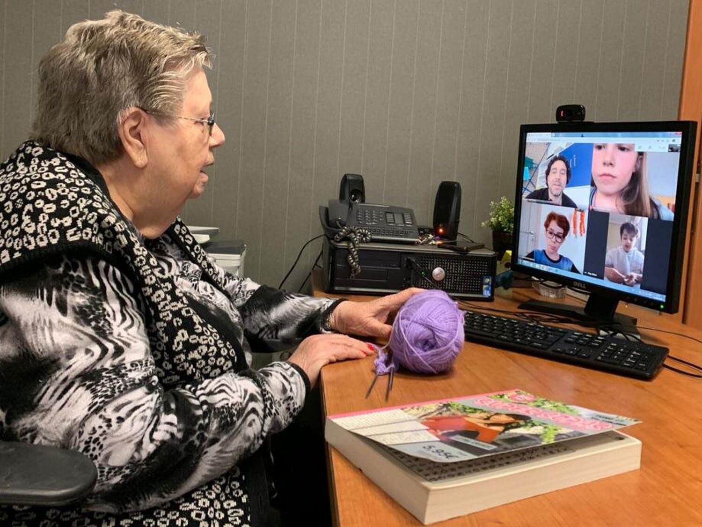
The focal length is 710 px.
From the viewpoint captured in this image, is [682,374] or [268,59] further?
[268,59]

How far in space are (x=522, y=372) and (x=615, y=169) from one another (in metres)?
0.61

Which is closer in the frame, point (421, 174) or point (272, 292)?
point (272, 292)

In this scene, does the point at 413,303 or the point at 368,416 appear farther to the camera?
the point at 413,303

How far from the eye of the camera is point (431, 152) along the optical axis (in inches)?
97.2

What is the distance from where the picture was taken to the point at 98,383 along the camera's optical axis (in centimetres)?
89

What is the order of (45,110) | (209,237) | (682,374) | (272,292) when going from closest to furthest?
(45,110), (682,374), (272,292), (209,237)

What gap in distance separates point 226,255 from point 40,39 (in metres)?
0.98

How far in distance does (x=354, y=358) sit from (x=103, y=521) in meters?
0.52

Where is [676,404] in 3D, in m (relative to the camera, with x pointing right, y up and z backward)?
(0.52, -0.23, -1.14)

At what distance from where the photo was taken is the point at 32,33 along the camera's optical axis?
2.27m

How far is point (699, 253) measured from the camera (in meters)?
2.54

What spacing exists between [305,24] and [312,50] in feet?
0.29

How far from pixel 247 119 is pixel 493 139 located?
86 centimetres

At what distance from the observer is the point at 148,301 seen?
40.3 inches

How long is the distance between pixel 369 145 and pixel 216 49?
1.98 feet

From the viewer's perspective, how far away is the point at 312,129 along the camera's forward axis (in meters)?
2.41

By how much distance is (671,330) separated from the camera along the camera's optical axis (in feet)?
5.79

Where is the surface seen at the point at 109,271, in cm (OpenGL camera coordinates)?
(-33, -1, -96)

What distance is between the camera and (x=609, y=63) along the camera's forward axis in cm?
252

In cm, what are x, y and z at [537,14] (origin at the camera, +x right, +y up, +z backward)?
(65, 86, -245)

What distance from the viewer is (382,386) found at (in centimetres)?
116

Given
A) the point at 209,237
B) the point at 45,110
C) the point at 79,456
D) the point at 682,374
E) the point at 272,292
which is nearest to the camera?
the point at 79,456
